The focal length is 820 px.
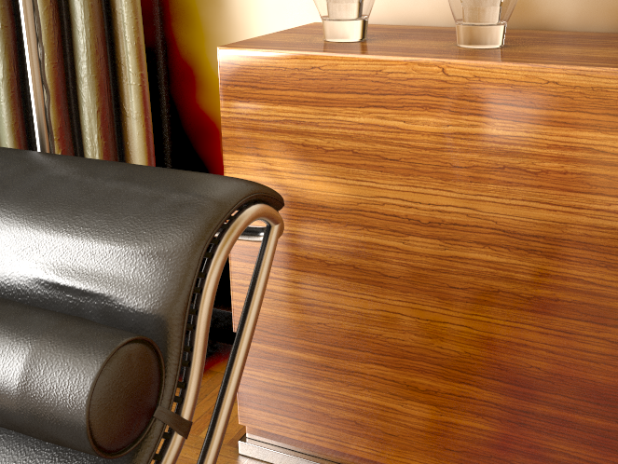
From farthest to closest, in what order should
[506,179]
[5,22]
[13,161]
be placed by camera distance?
[5,22] → [506,179] → [13,161]

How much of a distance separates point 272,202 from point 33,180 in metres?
0.33

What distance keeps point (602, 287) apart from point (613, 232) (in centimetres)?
10

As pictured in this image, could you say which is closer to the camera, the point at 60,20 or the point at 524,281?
the point at 524,281

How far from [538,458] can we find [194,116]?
1188mm

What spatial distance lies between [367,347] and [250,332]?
0.55m

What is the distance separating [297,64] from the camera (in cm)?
146

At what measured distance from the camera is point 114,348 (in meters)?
0.87

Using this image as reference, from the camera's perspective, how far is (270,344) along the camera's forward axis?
1.70 metres

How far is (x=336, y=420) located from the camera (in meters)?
1.69

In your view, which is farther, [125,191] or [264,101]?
[264,101]

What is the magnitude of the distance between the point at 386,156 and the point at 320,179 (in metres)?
0.14

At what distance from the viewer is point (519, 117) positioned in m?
1.31

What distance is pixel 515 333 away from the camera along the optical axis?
1440mm

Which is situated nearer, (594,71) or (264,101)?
(594,71)

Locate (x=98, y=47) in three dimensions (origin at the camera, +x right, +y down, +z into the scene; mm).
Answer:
(-473, -416, 1837)

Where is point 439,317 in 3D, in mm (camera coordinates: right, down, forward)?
(236, 153, 1499)

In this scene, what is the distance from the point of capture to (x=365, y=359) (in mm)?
1603

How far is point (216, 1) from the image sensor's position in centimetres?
199

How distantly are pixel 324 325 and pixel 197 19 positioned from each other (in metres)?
0.88

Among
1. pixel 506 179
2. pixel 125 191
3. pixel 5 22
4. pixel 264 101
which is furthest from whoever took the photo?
pixel 5 22

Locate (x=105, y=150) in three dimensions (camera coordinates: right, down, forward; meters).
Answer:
(-0.47, -0.19, 1.91)

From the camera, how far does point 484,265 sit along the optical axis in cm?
142
